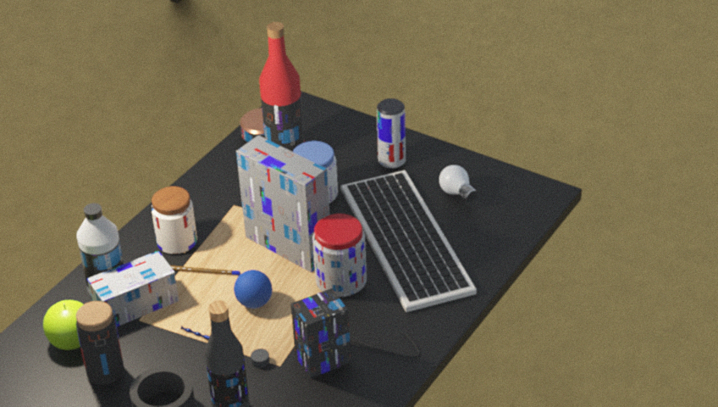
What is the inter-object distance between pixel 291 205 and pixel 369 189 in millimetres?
265

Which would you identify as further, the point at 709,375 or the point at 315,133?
the point at 709,375

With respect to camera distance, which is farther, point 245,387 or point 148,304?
point 148,304

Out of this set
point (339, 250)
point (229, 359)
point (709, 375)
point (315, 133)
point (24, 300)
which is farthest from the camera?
point (24, 300)

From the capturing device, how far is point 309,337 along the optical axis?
2.351 metres

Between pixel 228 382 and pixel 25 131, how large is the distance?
2.137 m

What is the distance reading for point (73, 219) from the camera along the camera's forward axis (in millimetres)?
3898

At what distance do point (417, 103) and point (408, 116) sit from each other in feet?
0.235

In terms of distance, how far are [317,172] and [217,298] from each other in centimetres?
28.6

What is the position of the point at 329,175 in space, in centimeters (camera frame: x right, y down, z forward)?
(-5.4, -5.1, 271.1)

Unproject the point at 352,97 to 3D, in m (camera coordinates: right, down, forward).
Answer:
(-0.019, -0.311, 4.289)

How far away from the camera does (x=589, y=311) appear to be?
3561 mm

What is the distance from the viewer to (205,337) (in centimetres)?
248.2

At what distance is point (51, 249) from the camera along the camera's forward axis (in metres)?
3.804

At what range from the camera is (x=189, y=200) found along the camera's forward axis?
8.574 feet

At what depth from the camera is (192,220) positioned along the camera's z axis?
2636 mm

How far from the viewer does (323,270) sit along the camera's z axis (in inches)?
99.41
